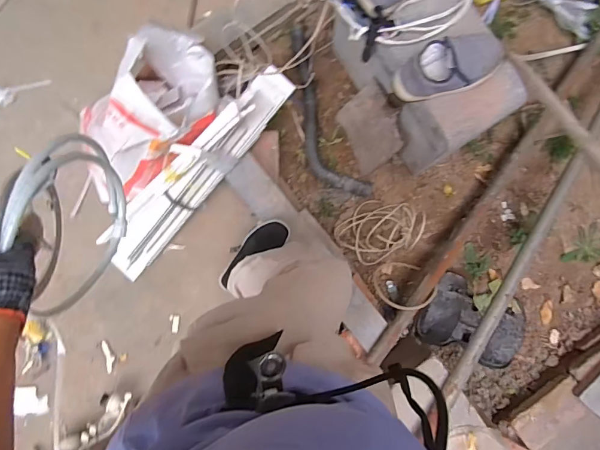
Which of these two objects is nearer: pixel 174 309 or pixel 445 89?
pixel 445 89

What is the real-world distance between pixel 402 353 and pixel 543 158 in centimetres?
71.5

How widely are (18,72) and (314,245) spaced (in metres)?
0.966

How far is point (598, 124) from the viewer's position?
1011 millimetres

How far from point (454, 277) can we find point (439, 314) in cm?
11.6

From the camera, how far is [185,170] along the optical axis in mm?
1040

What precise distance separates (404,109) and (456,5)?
0.244 meters

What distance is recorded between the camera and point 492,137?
116.7 cm

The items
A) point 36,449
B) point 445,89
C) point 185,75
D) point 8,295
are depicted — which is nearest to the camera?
point 8,295

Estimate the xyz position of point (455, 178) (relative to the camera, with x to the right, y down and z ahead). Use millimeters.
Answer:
(473, -142, 1207)

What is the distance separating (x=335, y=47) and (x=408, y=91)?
459mm

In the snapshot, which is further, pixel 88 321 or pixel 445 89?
pixel 88 321

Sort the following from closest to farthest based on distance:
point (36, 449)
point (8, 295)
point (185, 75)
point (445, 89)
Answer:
point (8, 295) → point (445, 89) → point (185, 75) → point (36, 449)

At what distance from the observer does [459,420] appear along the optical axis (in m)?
0.973

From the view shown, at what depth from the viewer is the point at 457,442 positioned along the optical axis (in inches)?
38.30

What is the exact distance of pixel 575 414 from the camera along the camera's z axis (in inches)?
44.82

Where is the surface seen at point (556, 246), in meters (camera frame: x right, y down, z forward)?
(0.791, 0.067, 1.201)

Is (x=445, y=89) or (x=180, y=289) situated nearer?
(x=445, y=89)

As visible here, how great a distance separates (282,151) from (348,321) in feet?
1.722

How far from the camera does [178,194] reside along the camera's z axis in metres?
1.091

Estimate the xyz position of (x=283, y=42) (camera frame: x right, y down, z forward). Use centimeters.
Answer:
(-4.4, -52.7, 119.3)

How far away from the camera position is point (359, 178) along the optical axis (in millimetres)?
1233

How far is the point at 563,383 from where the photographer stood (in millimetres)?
1131
